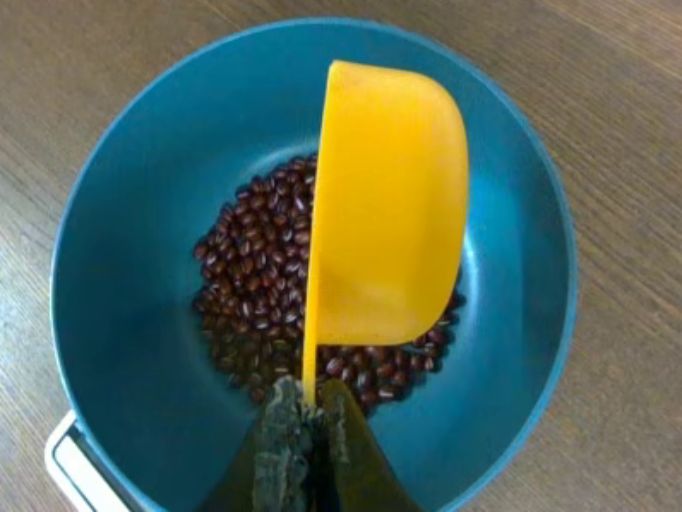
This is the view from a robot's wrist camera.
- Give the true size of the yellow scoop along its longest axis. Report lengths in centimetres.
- about 5.4 cm
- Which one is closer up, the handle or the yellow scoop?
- the yellow scoop
